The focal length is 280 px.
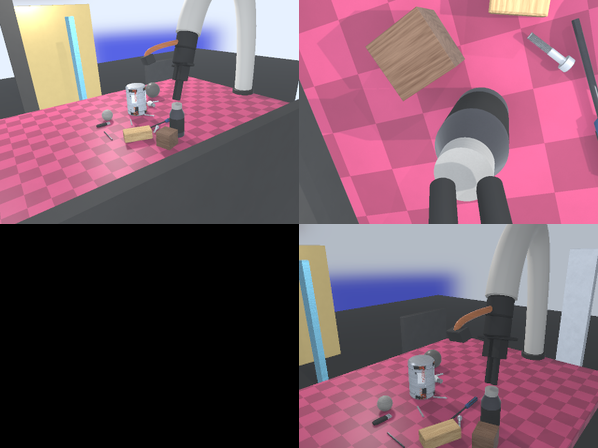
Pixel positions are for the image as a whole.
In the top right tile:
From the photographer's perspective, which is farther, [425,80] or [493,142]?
[425,80]

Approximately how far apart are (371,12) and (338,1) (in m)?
0.03

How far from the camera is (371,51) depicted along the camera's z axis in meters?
0.19

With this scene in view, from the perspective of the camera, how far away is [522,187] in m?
0.25

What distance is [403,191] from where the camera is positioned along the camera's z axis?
0.27 metres

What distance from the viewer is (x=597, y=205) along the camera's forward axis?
237 millimetres

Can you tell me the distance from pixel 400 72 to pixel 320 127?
0.13m

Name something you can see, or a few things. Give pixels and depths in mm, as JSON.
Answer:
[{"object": "cube", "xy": [415, 51], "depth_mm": 183}, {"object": "bottle", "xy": [472, 141], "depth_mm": 142}, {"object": "bolt", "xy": [552, 53], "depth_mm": 200}]

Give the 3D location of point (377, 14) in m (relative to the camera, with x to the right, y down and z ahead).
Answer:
(-0.058, -0.080, 0.226)

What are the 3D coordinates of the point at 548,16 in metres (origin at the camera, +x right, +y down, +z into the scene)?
(0.073, -0.070, 0.202)

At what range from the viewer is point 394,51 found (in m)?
0.19

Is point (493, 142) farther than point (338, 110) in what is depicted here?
No

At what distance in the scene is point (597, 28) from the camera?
198mm

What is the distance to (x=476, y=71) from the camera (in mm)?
224

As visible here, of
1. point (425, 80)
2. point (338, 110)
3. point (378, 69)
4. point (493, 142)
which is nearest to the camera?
point (493, 142)

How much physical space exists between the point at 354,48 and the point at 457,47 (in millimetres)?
90

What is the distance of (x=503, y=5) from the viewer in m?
0.18

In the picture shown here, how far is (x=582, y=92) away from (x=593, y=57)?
27 mm
